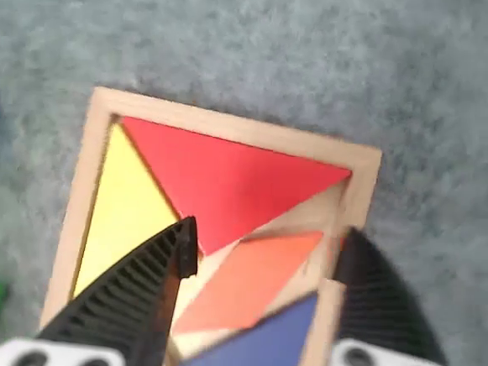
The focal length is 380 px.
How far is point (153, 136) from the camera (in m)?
0.157
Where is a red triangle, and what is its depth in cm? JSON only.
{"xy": [237, 186], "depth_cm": 15.5}
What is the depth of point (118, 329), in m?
0.080
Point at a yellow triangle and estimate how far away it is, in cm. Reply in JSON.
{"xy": [132, 208], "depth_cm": 15.9}
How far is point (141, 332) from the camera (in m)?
0.080
